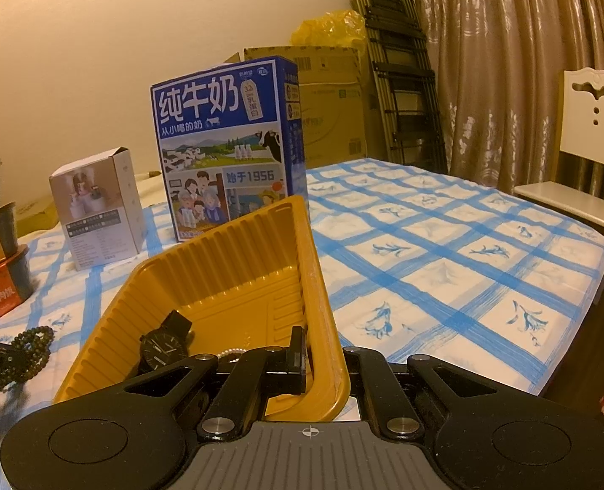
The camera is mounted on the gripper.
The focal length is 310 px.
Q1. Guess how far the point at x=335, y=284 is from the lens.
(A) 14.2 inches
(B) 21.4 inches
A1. A

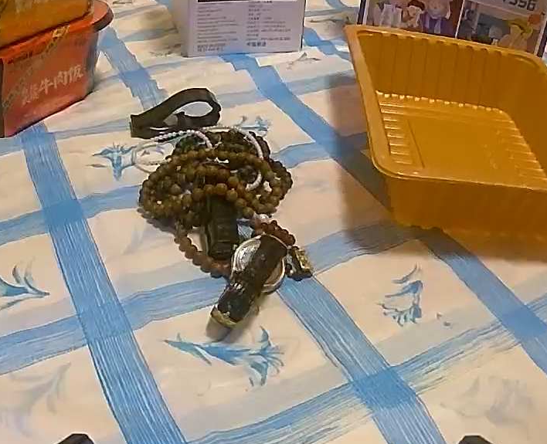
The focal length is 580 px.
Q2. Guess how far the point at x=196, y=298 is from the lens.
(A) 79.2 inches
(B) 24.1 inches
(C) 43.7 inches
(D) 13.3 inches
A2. D

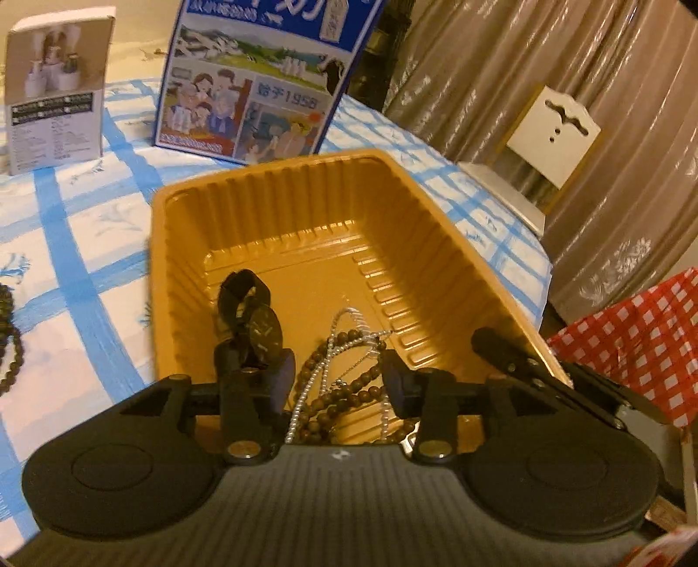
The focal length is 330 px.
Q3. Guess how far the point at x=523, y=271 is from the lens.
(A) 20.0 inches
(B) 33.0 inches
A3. A

